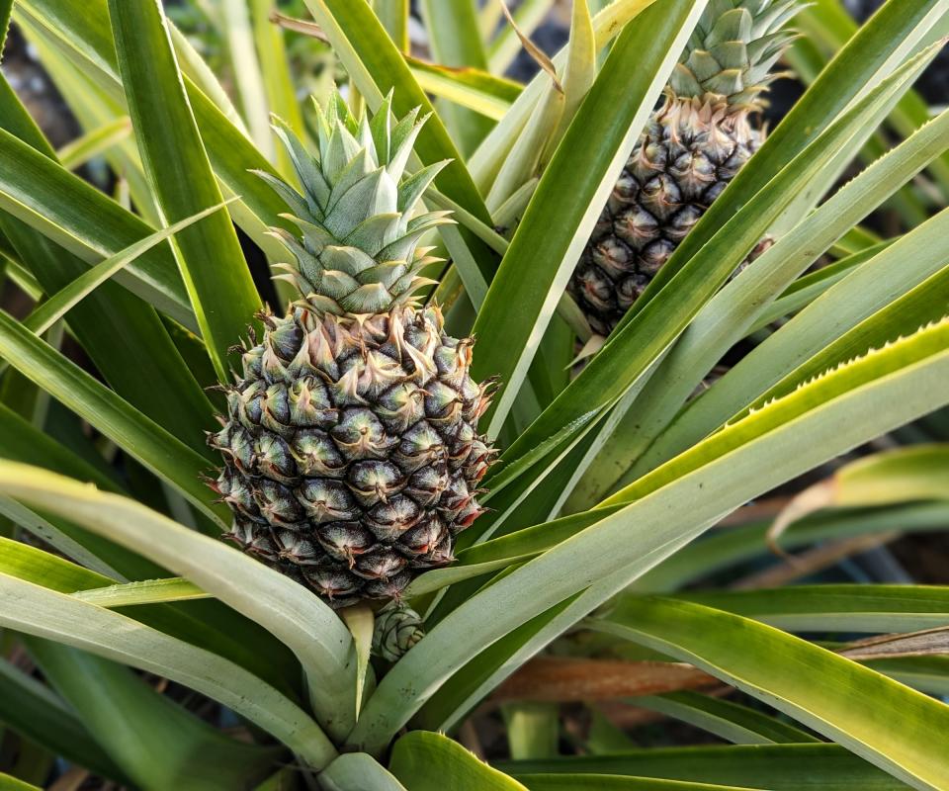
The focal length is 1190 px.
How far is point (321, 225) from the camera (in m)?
0.599
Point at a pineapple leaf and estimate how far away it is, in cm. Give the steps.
Location: (703, 273)
Opposite edges: (516, 457), (931, 50)
Size in pixels = √((931 - 516)² + (457 - 50)²) = 581 px
Real size ≈ 31.5 cm
Depth = focal length × real size / size in pixels = 1190 × 31.5 / 581 = 64.5 cm
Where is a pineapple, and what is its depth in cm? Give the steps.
Location: (355, 380)
Opposite edges: (343, 103), (347, 605)
Size in pixels = √((347 - 343)² + (605 - 103)²) = 502 px
Real size ≈ 25.4 cm
Depth = focal length × real size / size in pixels = 1190 × 25.4 / 502 = 60.2 cm
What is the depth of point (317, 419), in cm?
58.7
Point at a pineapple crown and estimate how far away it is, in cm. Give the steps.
Location: (357, 212)
Opposite edges: (335, 91), (359, 312)
Size in pixels = √((359 - 335)² + (312 - 91)²) = 222 px
Real size ≈ 11.1 cm
Depth = focal length × real size / size in pixels = 1190 × 11.1 / 222 = 59.5 cm
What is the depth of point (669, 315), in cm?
65.0
